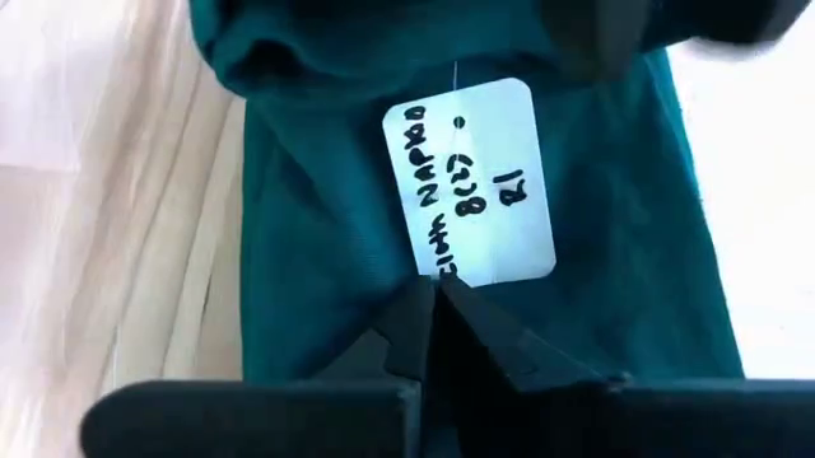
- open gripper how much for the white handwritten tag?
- It's about 36 mm across.
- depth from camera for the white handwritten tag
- Roughly 104 mm from the viewpoint.
